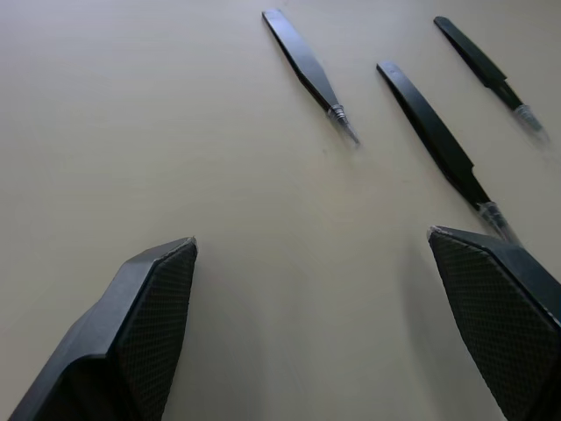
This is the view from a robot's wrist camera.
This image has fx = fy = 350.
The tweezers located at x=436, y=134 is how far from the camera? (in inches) 6 inches.
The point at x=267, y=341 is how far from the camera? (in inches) 4 inches.
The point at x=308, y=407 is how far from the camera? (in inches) 3 inches.
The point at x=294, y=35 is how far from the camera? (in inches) 7 inches.
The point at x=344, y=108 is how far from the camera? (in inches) 6 inches.
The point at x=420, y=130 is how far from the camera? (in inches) 6 inches.
